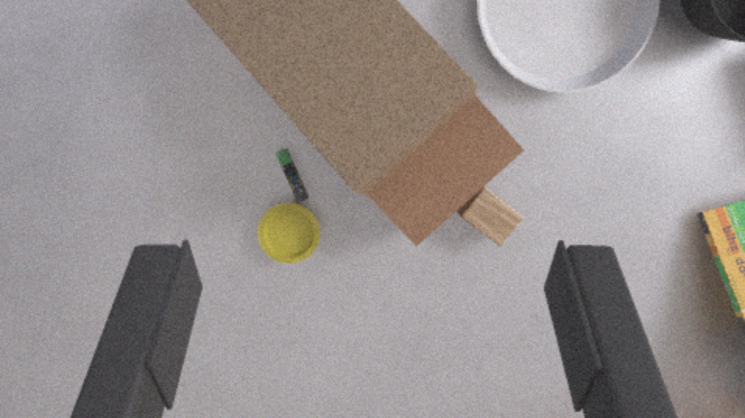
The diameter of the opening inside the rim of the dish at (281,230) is 4.1 cm.
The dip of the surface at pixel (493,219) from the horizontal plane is 0 degrees.
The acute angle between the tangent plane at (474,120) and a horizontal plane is 0 degrees.
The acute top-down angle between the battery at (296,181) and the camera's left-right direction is 67 degrees.
